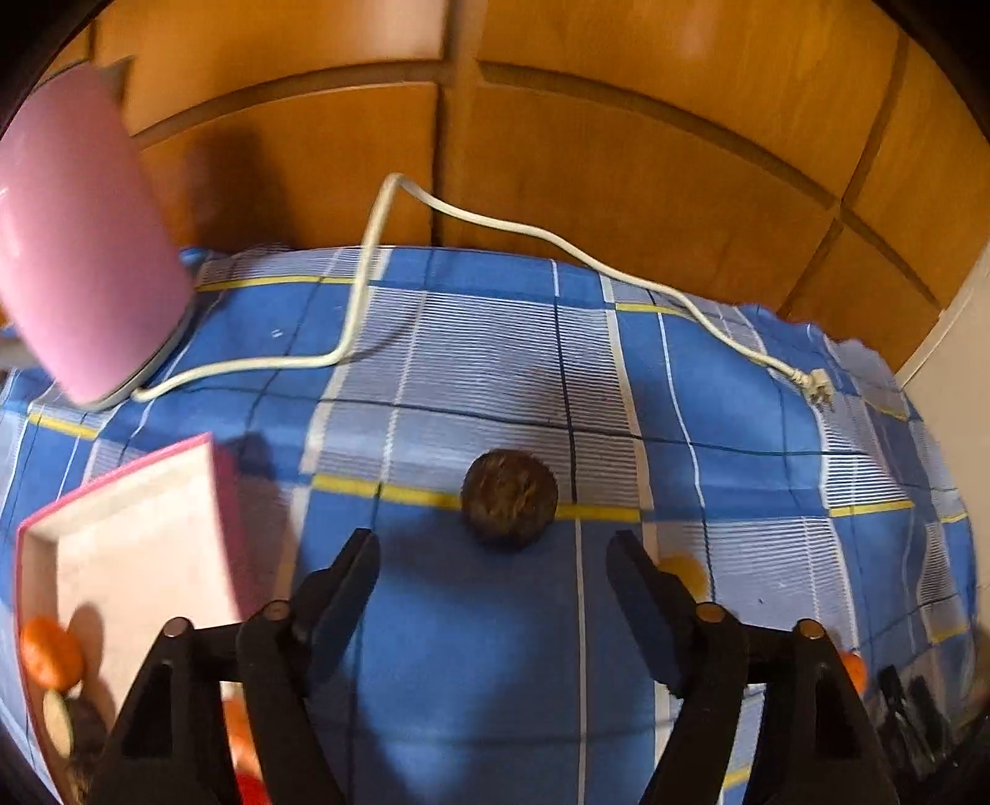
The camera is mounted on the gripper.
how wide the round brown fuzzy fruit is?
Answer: 4.3 centimetres
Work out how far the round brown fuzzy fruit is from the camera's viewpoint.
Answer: 15.7 centimetres
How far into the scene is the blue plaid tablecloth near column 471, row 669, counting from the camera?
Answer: 13.4 centimetres
